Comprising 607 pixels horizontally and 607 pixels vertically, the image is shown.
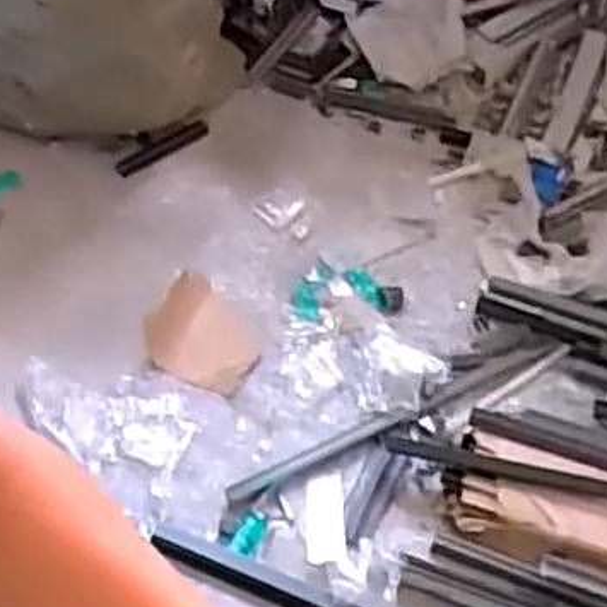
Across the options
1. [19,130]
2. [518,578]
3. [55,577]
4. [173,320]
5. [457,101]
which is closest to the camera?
[55,577]

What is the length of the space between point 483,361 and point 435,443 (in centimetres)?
19.0

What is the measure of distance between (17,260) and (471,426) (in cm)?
80.9

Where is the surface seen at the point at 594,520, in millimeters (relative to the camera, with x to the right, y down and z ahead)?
(421, 315, 1574)

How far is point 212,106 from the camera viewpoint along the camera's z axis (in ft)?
6.513

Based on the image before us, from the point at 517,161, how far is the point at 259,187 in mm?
497

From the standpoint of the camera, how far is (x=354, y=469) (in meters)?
1.642

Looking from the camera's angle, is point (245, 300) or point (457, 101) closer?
point (245, 300)

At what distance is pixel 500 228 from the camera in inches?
76.02

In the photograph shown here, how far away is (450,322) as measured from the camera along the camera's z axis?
182.0 cm

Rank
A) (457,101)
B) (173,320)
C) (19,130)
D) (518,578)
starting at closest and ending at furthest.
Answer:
(518,578) → (173,320) → (19,130) → (457,101)

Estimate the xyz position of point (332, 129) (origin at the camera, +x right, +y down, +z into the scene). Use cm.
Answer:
(5.7, -34.6, 206.1)

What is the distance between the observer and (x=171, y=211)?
6.164 feet

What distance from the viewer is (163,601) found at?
435mm

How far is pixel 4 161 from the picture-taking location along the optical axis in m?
1.904

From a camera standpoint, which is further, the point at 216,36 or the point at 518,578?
the point at 216,36

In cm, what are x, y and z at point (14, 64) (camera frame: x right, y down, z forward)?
(-48.6, -40.3, 170.2)

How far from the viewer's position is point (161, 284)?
177.2 centimetres

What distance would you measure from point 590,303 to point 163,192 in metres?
0.773

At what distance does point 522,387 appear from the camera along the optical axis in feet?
5.720

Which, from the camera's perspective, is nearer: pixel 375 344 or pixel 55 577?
pixel 55 577

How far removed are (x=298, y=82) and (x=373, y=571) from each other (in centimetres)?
102.0

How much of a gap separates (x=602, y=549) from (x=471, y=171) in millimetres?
768
